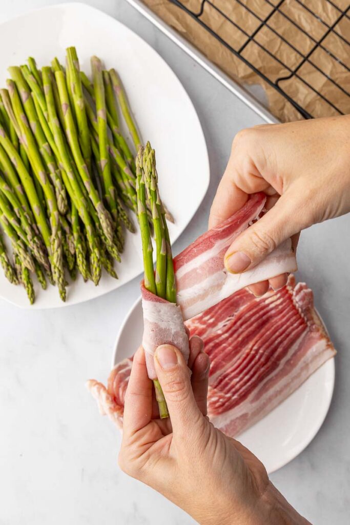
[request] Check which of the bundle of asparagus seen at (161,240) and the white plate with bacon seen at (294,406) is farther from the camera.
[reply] I'd go with the white plate with bacon.
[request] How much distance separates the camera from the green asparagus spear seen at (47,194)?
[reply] It's about 0.644 m away.
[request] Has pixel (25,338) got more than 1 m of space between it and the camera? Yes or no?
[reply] No.
